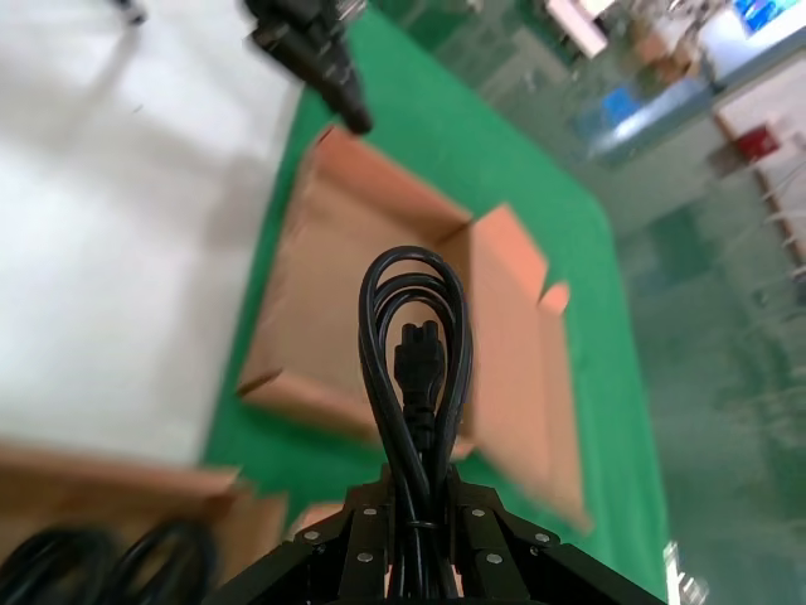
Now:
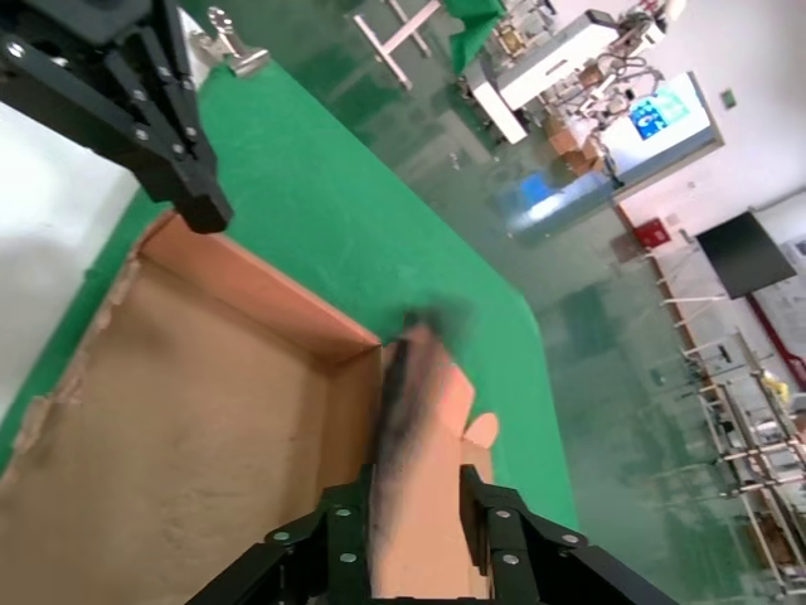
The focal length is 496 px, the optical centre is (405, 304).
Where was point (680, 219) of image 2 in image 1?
[795, 123]
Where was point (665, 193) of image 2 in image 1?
[776, 94]
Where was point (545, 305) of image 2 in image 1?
[631, 230]
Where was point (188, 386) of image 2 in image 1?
[345, 246]
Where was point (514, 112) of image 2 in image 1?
[593, 21]
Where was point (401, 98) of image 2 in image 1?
[469, 22]
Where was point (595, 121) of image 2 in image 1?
[689, 19]
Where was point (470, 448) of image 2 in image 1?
[546, 311]
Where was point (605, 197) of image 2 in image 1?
[701, 106]
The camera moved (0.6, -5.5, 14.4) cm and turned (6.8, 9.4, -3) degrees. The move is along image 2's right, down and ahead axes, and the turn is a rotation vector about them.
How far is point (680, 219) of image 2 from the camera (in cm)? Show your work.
Match in image 1: (795, 123)
Lens distortion: small
Corrected for the turn = (795, 123) rotated by (-6.8, -9.4, 3) degrees = (674, 218)
Shift in x = 674 - 680 = -6 px, too small to triangulate
Estimated depth ≈ 651.3 cm
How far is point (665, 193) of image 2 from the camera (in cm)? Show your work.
Match in image 1: (776, 94)
Lens distortion: small
Corrected for the turn = (776, 94) rotated by (-6.8, -9.4, 3) degrees = (659, 192)
Shift in x = 659 - 665 = -6 px, too small to triangulate
Estimated depth ≈ 639.6 cm
